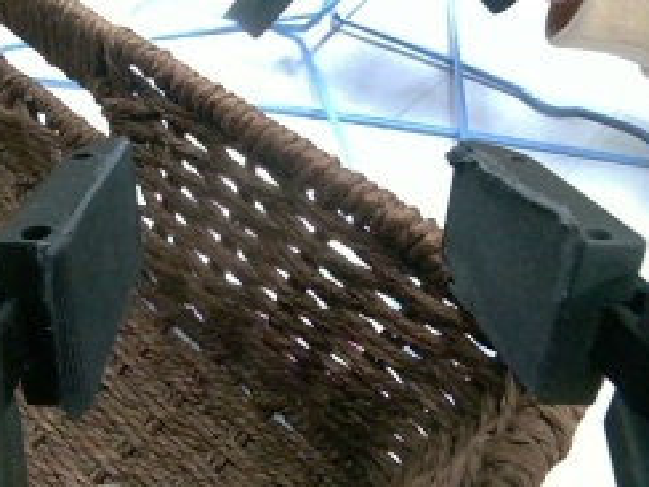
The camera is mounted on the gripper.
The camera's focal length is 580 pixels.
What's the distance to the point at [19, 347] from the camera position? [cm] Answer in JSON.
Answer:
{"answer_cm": 7.4}
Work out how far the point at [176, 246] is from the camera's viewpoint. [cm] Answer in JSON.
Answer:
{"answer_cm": 19.1}
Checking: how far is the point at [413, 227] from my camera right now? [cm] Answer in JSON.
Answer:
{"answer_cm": 12.9}
